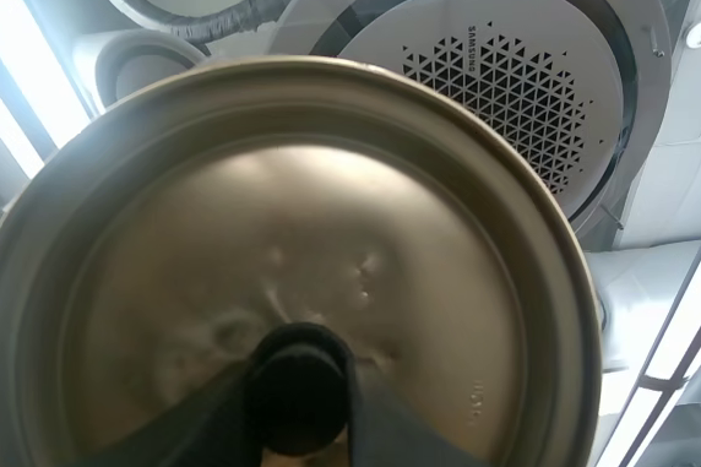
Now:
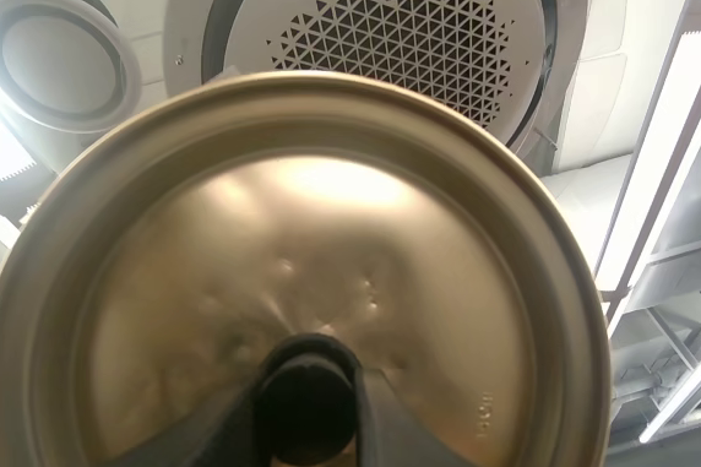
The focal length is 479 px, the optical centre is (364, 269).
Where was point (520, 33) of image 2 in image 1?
[597, 114]
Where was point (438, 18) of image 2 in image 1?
[517, 92]
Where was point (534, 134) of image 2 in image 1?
[601, 210]
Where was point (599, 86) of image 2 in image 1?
[674, 171]
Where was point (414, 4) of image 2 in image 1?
[496, 76]
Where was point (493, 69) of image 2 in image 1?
[566, 144]
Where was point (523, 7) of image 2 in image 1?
[604, 89]
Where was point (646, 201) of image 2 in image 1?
out of view
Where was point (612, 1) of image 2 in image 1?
[695, 92]
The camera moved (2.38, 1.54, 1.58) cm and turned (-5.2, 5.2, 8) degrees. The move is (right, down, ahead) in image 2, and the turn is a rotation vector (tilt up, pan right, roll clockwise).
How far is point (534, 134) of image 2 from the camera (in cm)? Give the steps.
Same point in image 1: (601, 210)
Lens distortion: small
Corrected for the turn = (601, 210) rotated by (5.2, -5.2, -8) degrees = (540, 140)
Shift in x = 540 − 534 = 6 px, too small to triangulate
Depth by eye ≈ 146.5 cm
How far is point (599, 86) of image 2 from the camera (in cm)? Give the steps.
Same point in image 1: (674, 171)
Lens distortion: small
Corrected for the turn = (674, 171) rotated by (5.2, -5.2, -8) degrees = (604, 93)
Shift in y = 93 − 86 = 7 px, too small to triangulate
Depth by eye ≈ 133.3 cm
